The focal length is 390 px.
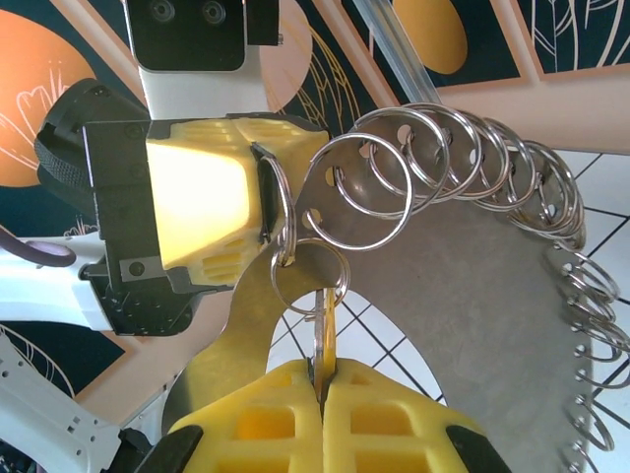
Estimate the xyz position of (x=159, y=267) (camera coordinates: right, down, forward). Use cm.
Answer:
(-6.4, 1.1, 16.0)

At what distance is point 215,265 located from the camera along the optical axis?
107mm

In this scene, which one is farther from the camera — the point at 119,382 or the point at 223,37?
the point at 119,382

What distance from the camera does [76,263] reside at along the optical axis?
264 mm

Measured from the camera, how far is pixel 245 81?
0.161 meters

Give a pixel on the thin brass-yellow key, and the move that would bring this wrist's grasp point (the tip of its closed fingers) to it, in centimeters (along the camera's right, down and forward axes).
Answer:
(328, 330), offset (0.1, -1.4, -0.6)

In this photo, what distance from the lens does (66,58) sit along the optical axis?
0.601 meters

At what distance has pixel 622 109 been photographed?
1.600ft

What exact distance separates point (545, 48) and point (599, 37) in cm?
7.3

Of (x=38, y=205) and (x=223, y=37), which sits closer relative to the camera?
(x=223, y=37)

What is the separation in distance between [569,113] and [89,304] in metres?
0.638

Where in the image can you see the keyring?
(509,204)

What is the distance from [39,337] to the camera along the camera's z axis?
2.301ft

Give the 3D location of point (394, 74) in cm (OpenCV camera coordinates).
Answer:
(16.1, -33.6, 78.3)

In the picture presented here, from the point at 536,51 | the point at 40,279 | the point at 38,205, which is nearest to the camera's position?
the point at 40,279

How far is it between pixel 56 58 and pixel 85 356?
52.3 centimetres

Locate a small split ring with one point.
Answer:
(307, 277)

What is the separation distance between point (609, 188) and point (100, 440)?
685 millimetres

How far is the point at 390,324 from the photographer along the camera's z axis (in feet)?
1.767

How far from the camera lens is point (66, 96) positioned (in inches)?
8.11
